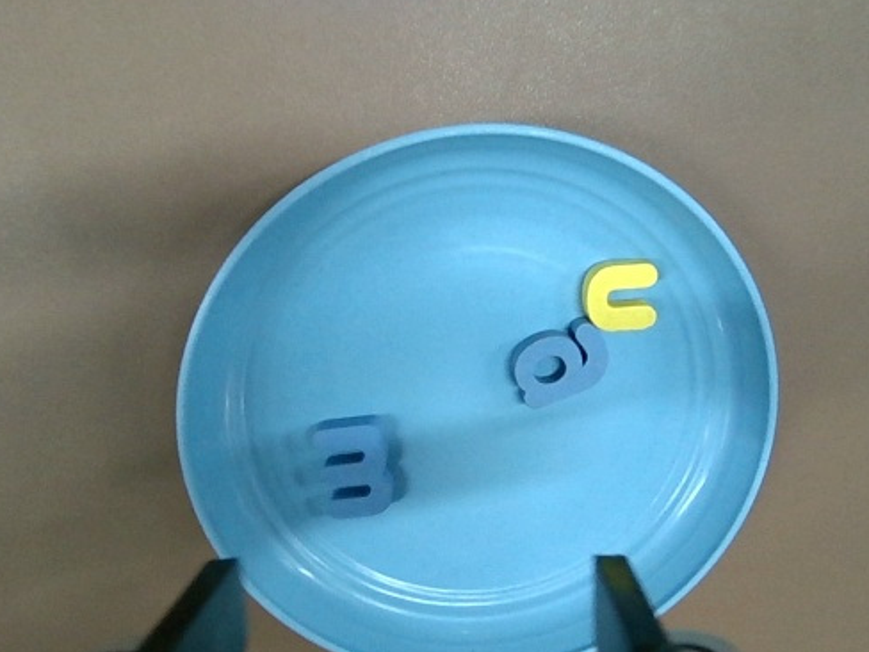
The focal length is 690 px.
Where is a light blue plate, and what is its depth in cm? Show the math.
Location: (383, 293)
Opposite edges: (219, 551), (732, 250)
Apparent size = √((732 − 219)² + (551 − 250)²) = 595 px
True size ≈ 19.2 cm
Distance = focal length × true size / apparent size = 690 × 19.2 / 595 = 22.3 cm
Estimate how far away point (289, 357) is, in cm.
23.1
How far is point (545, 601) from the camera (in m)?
0.260
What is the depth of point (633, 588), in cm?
13.4
